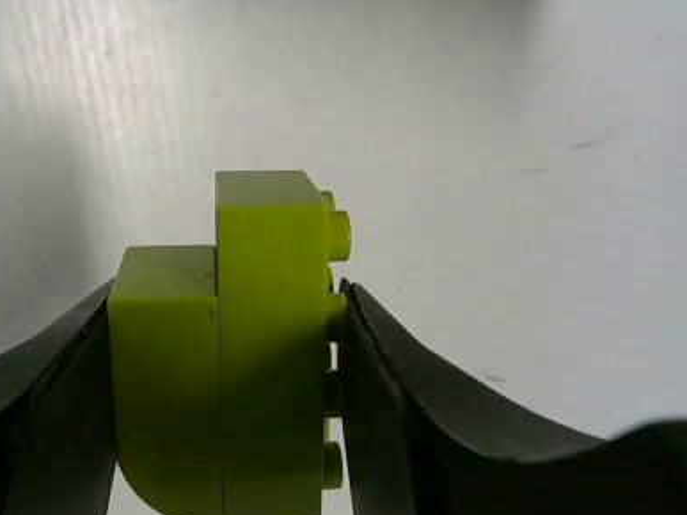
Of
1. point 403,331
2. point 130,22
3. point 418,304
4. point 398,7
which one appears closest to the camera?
point 403,331

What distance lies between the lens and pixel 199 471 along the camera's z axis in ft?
0.419

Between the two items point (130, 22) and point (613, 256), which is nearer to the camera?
point (130, 22)

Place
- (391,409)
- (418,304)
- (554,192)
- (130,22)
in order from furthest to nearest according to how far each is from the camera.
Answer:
(554,192) → (418,304) → (130,22) → (391,409)

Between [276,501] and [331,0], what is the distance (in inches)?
8.06

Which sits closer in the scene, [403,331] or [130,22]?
[403,331]

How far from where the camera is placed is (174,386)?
0.402ft

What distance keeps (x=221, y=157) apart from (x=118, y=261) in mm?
56

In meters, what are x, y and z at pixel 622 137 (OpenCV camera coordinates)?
(0.144, -0.063, 0.376)

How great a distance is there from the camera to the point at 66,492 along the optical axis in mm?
94

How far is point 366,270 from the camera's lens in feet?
1.029

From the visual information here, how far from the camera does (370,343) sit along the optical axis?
11.0cm

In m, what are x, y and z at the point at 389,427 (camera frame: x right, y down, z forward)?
(0.006, 0.022, 0.091)

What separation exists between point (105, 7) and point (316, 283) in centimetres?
16.2

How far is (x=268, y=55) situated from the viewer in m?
0.266

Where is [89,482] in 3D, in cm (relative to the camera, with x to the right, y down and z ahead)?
(-4.0, 3.5, 10.7)

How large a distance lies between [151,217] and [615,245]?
25.8 cm

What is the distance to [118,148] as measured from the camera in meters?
0.244

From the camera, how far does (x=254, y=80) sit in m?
0.265

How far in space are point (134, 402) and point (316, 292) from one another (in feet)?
0.126

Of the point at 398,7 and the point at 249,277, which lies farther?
the point at 398,7

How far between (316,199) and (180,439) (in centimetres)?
5.0

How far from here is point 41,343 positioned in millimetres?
102
